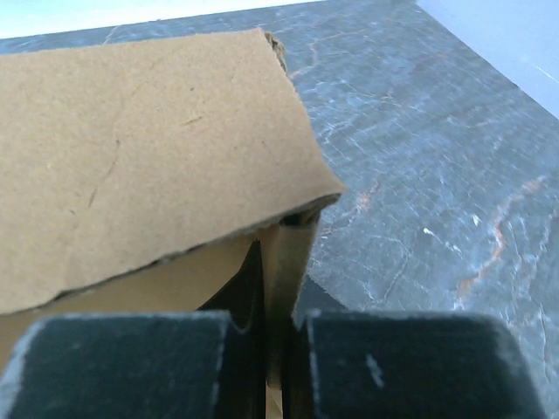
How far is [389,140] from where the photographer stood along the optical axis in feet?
1.084

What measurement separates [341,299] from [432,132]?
210 mm

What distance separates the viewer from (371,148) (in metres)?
0.322

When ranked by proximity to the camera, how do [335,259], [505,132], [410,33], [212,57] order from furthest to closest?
1. [410,33]
2. [505,132]
3. [335,259]
4. [212,57]

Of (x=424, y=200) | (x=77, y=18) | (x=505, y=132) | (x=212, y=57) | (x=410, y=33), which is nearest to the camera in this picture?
(x=212, y=57)

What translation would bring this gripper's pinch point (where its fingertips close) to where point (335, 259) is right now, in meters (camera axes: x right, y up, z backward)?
(0.045, -0.019, -0.104)

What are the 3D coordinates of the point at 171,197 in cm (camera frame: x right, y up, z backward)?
(-2.4, 0.3, -7.7)

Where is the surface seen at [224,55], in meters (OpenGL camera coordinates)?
(-0.016, 0.046, -0.101)

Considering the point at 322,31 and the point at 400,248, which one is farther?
the point at 322,31

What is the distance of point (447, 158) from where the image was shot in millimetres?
323

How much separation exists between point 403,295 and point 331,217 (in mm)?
79

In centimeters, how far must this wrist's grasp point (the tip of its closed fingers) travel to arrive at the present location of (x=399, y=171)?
20.2

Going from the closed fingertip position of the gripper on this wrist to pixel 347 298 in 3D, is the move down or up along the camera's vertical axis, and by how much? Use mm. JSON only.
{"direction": "down", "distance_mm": 43}

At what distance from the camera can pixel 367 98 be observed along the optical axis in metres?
0.366

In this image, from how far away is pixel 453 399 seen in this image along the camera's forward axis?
2.9 cm

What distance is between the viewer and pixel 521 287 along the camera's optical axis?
0.251m

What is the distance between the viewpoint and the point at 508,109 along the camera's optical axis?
1.231 ft

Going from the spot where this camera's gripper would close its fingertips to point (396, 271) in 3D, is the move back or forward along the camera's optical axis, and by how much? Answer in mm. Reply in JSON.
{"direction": "forward", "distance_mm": 102}

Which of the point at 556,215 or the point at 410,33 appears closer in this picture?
the point at 556,215

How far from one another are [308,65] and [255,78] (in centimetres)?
32.5

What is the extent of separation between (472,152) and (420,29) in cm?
23.3

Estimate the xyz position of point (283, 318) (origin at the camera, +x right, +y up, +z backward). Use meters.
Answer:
(0.001, -0.024, -0.074)

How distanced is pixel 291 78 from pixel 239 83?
0.303m

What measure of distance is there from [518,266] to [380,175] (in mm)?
128

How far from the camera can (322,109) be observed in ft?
1.147

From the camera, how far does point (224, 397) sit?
0.038 meters

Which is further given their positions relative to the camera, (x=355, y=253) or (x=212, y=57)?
(x=355, y=253)
